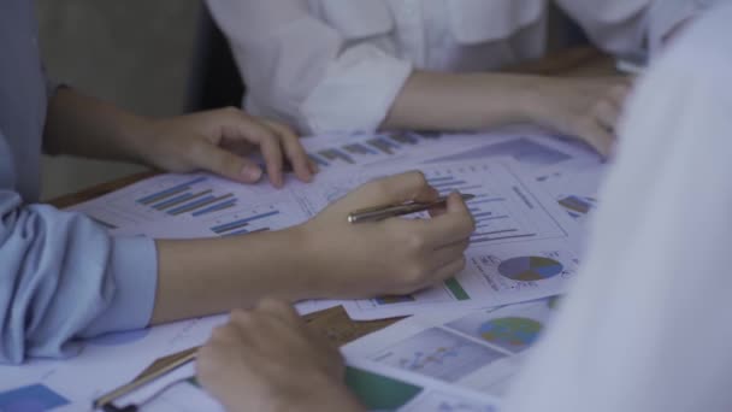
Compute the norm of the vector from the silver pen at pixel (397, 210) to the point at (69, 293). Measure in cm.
I'd say 29 cm.
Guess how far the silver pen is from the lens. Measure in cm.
Around 118 cm.
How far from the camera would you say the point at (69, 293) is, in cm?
The camera is 108 cm from the point at (69, 293).
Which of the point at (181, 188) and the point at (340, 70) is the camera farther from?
The point at (340, 70) is more distant.
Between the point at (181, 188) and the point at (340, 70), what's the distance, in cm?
It comes to 30 cm.
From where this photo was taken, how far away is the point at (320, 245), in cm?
Roughly 115 cm from the viewpoint.
